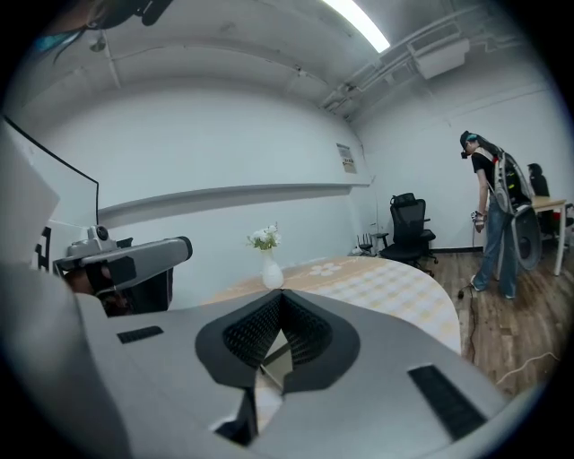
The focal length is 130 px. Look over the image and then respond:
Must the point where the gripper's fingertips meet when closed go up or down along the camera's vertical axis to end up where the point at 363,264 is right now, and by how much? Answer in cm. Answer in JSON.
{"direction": "down", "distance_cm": 16.0}

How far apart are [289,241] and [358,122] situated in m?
2.793

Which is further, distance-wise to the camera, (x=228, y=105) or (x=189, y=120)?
(x=228, y=105)

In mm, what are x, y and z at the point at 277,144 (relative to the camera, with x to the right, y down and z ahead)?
(-94, -916, 1426)

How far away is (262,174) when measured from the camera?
130.9 centimetres

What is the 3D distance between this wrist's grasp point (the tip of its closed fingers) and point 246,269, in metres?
1.300

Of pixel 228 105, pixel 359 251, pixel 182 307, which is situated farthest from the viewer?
pixel 359 251

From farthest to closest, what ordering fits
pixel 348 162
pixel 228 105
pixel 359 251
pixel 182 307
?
1. pixel 348 162
2. pixel 359 251
3. pixel 228 105
4. pixel 182 307

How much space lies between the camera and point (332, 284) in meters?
0.536

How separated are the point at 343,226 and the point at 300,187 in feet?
3.023

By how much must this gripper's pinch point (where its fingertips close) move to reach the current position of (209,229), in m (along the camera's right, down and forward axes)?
(-0.699, 0.001, 1.046)

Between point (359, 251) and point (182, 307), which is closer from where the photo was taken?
point (182, 307)

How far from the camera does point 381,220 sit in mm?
2332

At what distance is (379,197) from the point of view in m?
2.289

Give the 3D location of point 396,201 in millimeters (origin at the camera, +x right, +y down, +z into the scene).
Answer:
(1533, -316, 1545)

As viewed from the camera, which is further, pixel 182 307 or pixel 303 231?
pixel 303 231

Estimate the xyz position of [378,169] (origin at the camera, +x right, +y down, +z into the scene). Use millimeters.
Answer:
(1767, -1041, 2194)

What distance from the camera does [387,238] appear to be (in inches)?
89.06

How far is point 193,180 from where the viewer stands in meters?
0.996

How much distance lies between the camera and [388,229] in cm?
222.8

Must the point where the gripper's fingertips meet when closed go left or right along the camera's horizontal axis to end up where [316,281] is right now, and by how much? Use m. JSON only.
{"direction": "right", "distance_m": 0.150}

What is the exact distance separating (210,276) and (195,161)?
105.1 centimetres

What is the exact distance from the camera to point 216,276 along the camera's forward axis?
1139 mm

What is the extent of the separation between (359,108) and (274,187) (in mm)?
2505

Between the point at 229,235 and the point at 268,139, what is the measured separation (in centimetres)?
113.0

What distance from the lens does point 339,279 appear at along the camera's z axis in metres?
0.565

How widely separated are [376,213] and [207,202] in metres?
2.827
